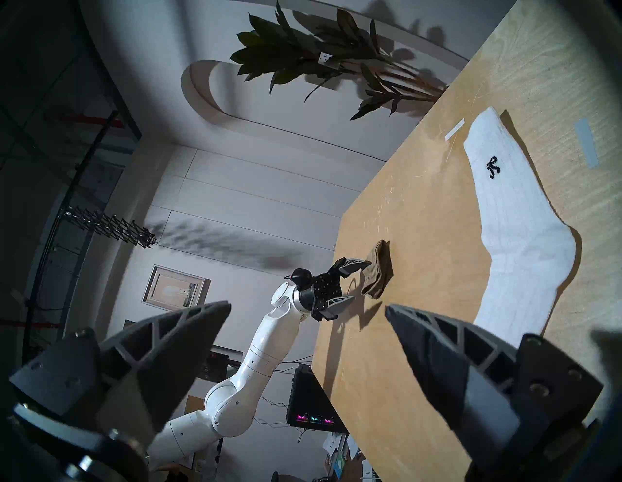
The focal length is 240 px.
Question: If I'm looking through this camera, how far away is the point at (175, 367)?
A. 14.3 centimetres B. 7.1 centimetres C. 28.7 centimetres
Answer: B

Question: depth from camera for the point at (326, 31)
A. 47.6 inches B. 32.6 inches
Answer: A

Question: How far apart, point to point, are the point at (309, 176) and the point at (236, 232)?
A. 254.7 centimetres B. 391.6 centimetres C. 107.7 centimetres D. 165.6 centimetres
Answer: C

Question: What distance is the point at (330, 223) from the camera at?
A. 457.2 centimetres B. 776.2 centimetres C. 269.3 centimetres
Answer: C

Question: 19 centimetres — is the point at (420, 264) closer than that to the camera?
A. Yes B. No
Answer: B

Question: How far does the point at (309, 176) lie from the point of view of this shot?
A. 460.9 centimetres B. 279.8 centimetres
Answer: B

